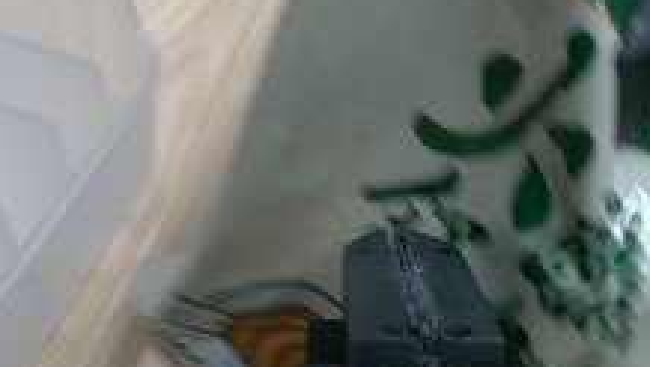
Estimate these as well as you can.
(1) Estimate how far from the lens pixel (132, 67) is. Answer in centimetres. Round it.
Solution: About 22cm from the camera.
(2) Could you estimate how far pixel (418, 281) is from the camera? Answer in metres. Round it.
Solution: About 0.09m from the camera.
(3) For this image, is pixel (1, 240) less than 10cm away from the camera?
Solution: no
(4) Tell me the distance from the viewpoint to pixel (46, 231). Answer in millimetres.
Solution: That's 161mm.
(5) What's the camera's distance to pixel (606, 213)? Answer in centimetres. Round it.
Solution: 12cm from the camera.
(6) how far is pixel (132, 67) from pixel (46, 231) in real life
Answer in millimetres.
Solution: I'd say 78mm.
